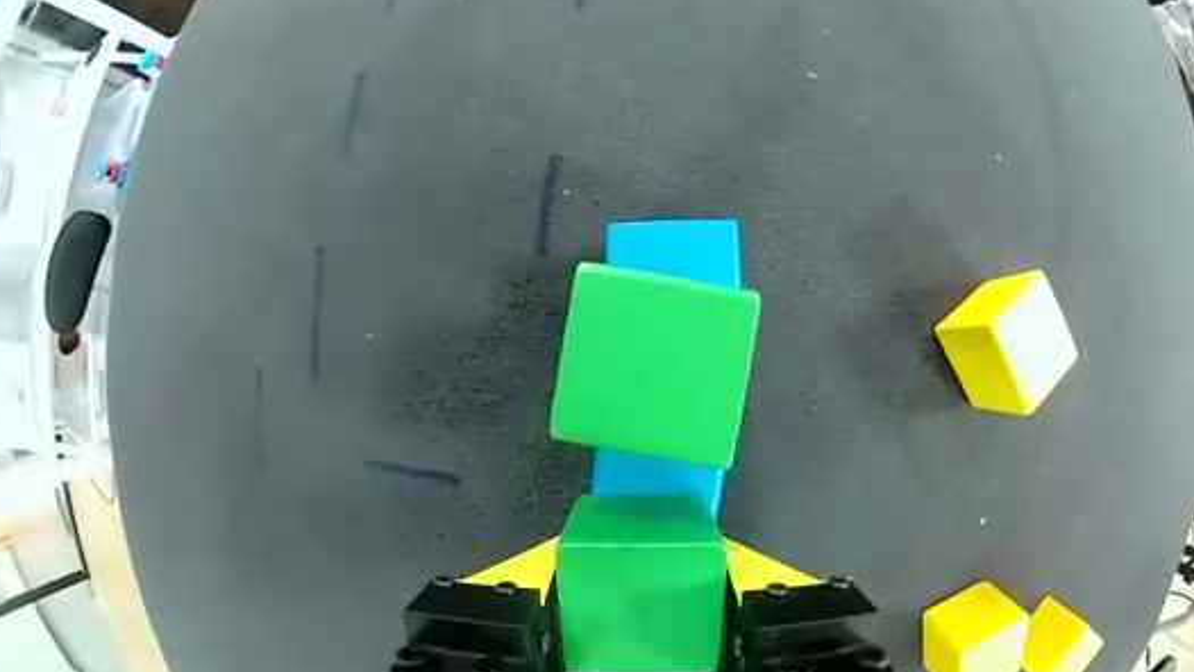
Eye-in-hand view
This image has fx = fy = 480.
Prompt: Say right or left: which way should the yellow cube at pixel column 1008, row 341 move to be centred horizontally in this photo?
Response: Left

Prompt: Which direction, right or left, would a robot push the green cube at pixel column 654, row 364 to get it to the yellow cube at pixel column 1008, row 341?
Response: Right

Prompt: Would a finger opening of 5 cm be wide enough for the green cube at pixel column 654, row 364?
Response: Yes

